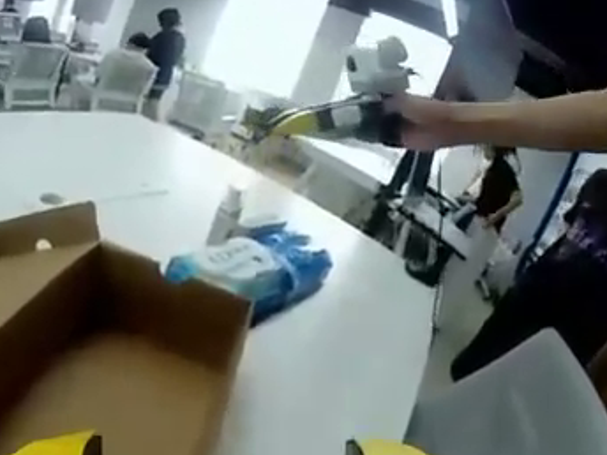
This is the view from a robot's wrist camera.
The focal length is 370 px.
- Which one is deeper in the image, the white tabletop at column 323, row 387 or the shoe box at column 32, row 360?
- the white tabletop
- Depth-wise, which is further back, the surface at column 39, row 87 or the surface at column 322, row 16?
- the surface at column 322, row 16
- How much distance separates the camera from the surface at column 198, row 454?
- 239 mm
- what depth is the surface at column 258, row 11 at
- 5084 mm
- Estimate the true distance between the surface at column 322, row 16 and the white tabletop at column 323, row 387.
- 5567 mm
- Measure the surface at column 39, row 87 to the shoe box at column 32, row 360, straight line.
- 3077 mm
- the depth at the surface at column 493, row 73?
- 1175 mm
